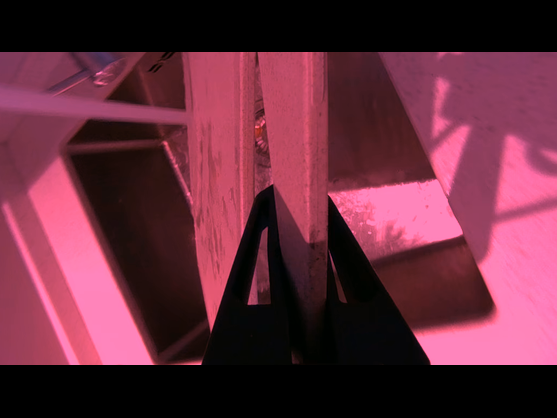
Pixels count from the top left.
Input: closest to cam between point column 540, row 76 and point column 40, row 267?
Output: That would be point column 540, row 76.
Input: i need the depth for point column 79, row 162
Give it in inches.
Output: Roughly 23.1 in from the viewpoint.
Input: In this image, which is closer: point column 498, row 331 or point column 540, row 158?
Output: Point column 540, row 158, I think.
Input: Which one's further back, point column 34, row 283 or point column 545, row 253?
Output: Point column 34, row 283 is further.
